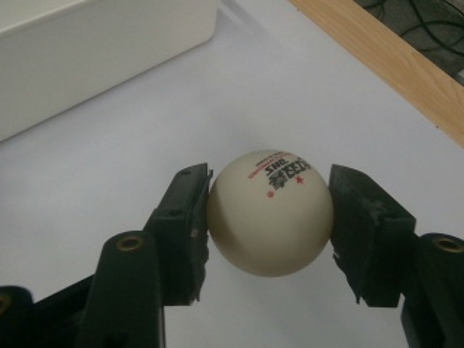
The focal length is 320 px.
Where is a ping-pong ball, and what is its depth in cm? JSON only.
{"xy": [270, 209], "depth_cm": 8.4}
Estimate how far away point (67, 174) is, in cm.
25.5
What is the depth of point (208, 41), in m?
0.33
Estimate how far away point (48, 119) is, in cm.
27.3
